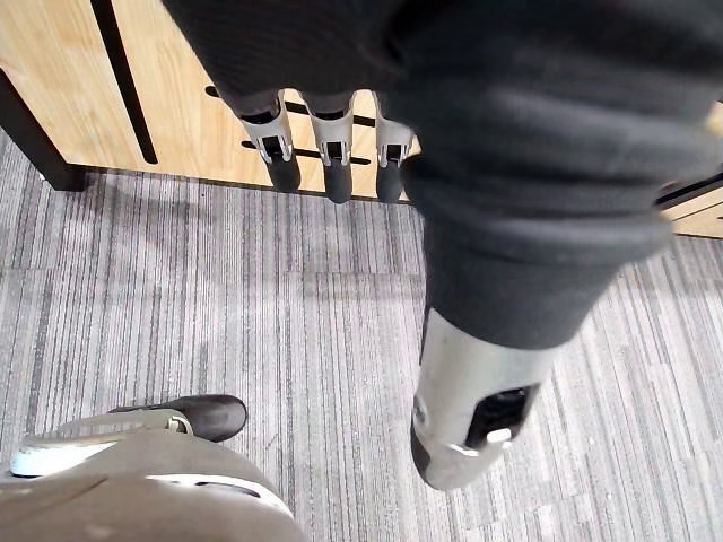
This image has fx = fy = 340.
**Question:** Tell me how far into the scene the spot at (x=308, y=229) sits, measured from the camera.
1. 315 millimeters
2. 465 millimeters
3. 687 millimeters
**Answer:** 3

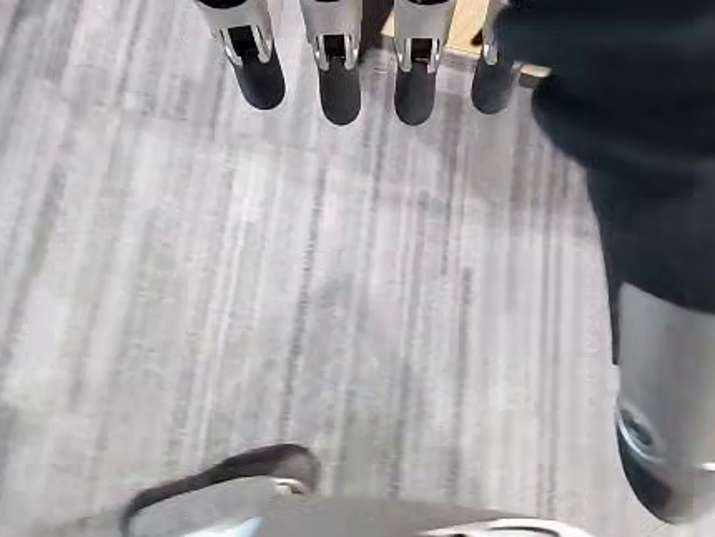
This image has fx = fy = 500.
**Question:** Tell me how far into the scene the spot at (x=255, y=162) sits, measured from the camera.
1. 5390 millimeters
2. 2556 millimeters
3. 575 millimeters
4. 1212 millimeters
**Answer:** 3

